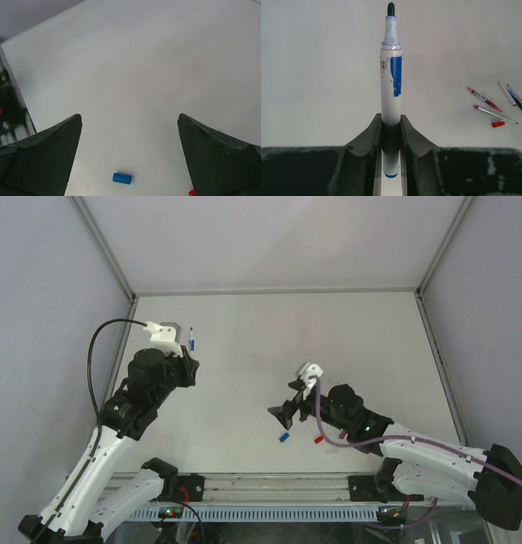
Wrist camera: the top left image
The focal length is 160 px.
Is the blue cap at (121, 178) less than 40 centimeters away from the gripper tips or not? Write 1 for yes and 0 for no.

1

